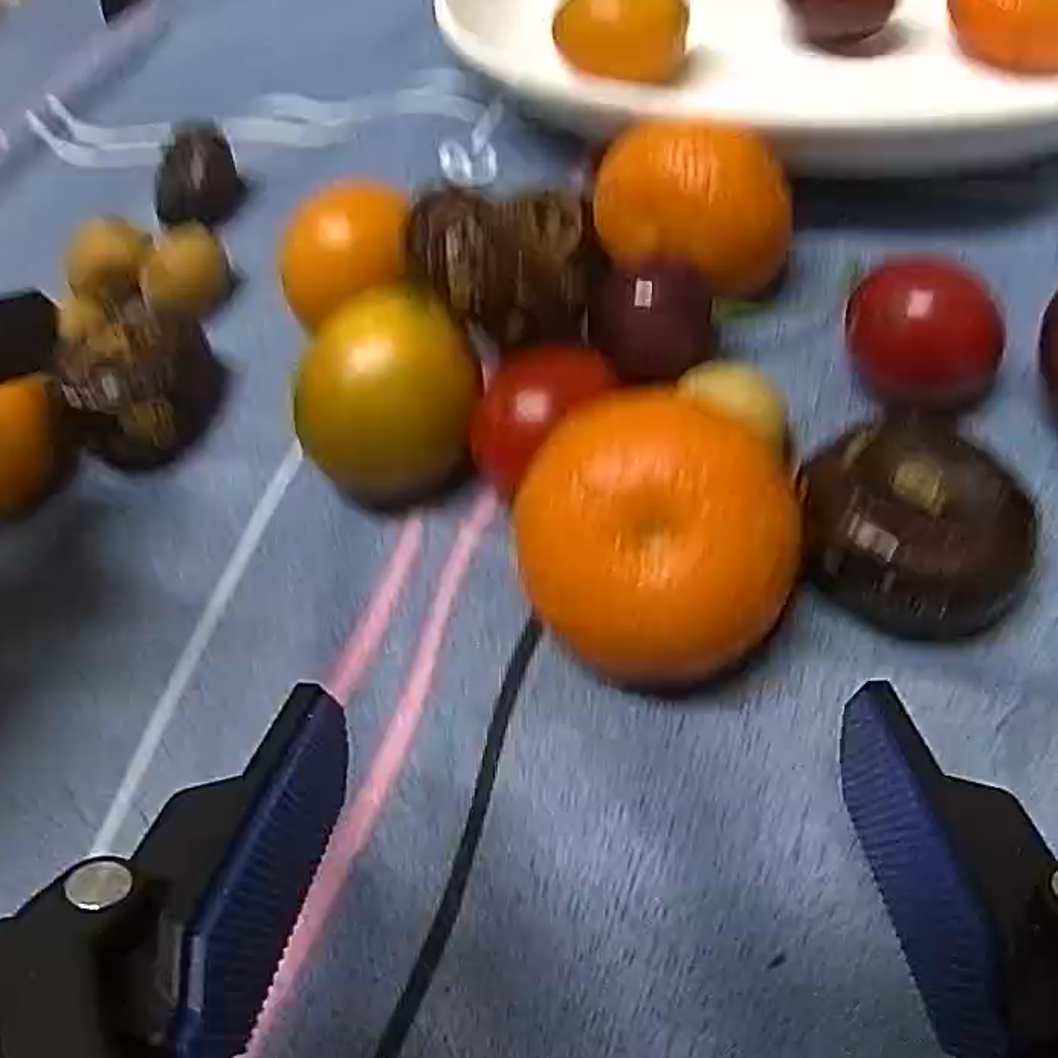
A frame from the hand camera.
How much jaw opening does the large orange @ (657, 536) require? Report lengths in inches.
approx. 1.7 inches
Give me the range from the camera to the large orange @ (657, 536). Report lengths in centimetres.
approx. 13.4 centimetres
